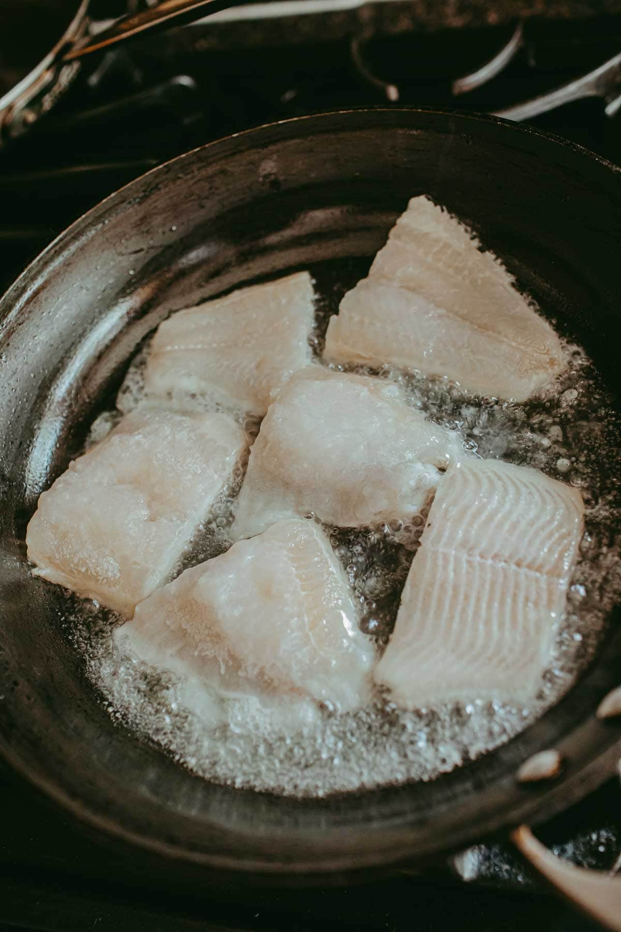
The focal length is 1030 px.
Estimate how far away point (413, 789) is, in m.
0.360
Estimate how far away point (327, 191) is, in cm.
47.9
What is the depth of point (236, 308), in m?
0.471
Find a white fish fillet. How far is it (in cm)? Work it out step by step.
Location: (261, 619)
Endpoints: (136, 611), (359, 630)
Span in the image = sqrt((359 - 136)^2 + (630 - 611)^2) = 224 px
Actual span: about 8.5 cm
Distance = focal length * actual span / span in the image = 1030 * 8.5 / 224 = 39.1 cm
